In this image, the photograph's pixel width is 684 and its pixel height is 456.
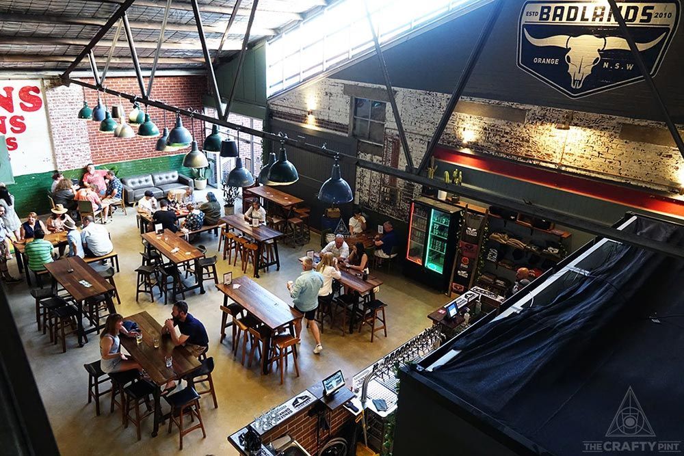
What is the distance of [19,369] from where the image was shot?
0.67m

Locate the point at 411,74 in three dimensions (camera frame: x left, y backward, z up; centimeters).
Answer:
(-128, -867, 282)

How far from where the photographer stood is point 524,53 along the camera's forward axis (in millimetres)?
6980

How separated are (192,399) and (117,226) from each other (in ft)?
23.7

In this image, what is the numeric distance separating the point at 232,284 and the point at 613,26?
6.20 m

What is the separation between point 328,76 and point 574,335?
8.46 m

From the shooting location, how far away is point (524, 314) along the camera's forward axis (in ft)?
11.2

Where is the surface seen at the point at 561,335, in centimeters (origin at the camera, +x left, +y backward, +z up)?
(-144, -308, -70)

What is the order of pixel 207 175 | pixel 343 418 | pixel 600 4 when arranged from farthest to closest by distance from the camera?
1. pixel 207 175
2. pixel 600 4
3. pixel 343 418

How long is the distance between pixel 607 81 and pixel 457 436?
5746 mm

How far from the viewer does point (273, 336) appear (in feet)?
20.8

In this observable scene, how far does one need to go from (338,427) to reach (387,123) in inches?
237

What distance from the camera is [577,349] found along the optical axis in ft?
9.67

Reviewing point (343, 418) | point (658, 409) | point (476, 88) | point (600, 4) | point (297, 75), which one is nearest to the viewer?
point (658, 409)

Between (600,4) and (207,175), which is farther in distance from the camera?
(207,175)

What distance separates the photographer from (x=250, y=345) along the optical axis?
7.05m

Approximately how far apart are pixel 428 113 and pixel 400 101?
2.31 ft

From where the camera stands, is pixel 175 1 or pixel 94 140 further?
pixel 94 140

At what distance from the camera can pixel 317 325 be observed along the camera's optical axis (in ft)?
24.5

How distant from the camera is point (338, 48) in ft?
33.0

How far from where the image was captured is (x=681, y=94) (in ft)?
19.1

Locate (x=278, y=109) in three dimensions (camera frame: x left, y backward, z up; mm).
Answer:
(1604, -11805, 2967)

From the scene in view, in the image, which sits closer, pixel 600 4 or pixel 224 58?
pixel 600 4
